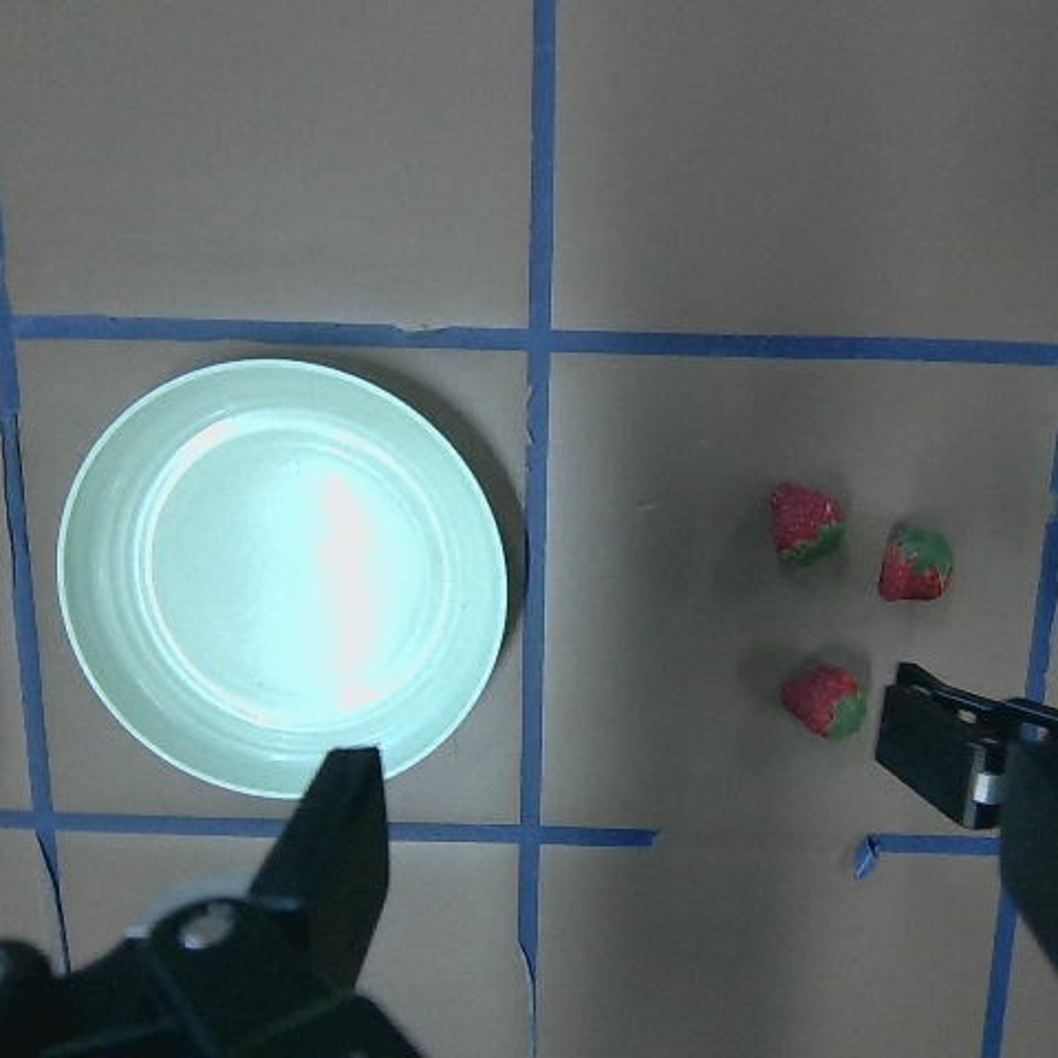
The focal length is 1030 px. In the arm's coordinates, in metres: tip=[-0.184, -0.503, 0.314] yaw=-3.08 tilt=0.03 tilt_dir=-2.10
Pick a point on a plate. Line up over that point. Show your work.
Plate: pixel (283, 567)
Where the gripper would land: (645, 489)
Error right in the image ~ -0.167 m
Error up in the image ~ -0.033 m
Image right, in the arm's axes = (cos(yaw), sin(yaw)) = (cos(-3.08), sin(-3.08)) = (-0.998, -0.062)
Image up, in the arm's axes = (-sin(yaw), cos(yaw)) = (0.062, -0.998)
Move = error right * image right + error up * image up = -0.167 * (-0.998, -0.062) + (-0.033) * (0.062, -0.998) = (0.165, 0.043) m
Goal = tip + move = (-0.184, -0.503) + (0.165, 0.043) = (-0.019, -0.460) m
Length of the move = sqrt(0.165**2 + 0.043**2) = 0.171 m
Already lined up (within 0.02 m)? 0.171 >= 0.02, so no
